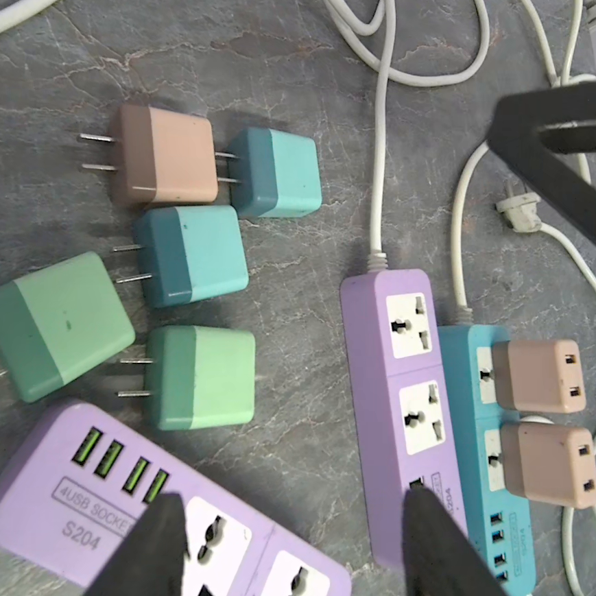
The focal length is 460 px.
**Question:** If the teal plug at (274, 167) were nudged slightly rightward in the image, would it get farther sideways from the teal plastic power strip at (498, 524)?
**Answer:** No.

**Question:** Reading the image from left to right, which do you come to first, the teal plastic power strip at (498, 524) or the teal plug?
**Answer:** The teal plug.

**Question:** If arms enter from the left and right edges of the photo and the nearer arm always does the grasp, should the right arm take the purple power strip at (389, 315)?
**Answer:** Yes.

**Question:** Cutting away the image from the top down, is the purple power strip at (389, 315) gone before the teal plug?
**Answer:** No.

